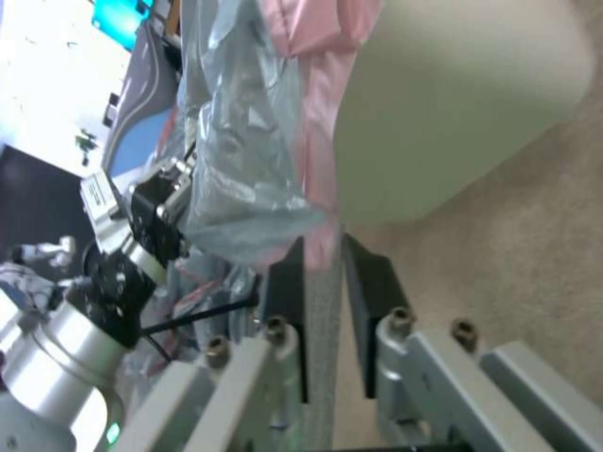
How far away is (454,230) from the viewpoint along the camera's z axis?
48.3 cm

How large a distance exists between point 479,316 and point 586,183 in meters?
0.169

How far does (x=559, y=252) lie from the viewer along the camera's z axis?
14.15 inches

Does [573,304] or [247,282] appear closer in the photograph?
[573,304]

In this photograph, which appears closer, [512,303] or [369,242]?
[512,303]

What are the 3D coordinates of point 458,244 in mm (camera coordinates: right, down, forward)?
(238, 19, 467)

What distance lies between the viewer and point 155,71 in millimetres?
5970

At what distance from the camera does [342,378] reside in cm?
57.4

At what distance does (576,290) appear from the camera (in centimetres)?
33.7

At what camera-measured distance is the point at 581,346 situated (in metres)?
0.321

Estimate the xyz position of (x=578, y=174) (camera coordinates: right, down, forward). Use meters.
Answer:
(0.334, -0.049, 0.370)

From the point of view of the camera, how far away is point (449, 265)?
0.468m

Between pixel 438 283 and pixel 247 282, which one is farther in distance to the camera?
pixel 247 282

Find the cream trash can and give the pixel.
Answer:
(453,94)

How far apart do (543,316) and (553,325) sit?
1.3 centimetres

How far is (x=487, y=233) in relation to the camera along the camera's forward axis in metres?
0.438

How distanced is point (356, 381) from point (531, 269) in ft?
0.983

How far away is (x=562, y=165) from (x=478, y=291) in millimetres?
156
